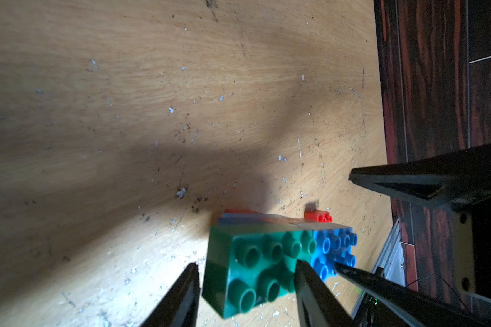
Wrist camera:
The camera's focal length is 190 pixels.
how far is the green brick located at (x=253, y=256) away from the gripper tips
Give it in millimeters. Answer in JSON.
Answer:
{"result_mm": 15}
